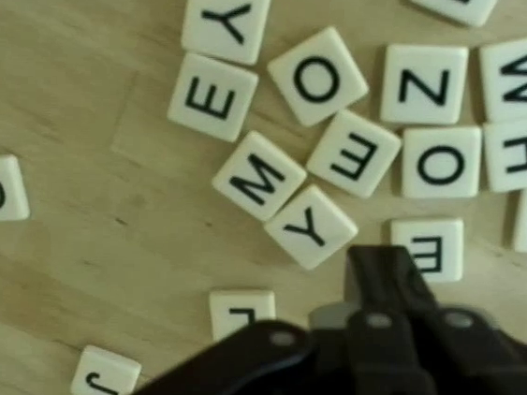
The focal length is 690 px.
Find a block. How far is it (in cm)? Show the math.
Pixel: (317, 77)
Edges: (283, 97), (352, 58)
Apparent size = sqrt((352 - 283)^2 + (97 - 58)^2) = 79 px
Physical size ≈ 1.9 cm
Depth = focal length * physical size / apparent size = 690 * 1.9 / 79 = 16.6 cm
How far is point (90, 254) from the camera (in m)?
0.199
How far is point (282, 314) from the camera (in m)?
0.202
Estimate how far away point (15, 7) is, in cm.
17.0
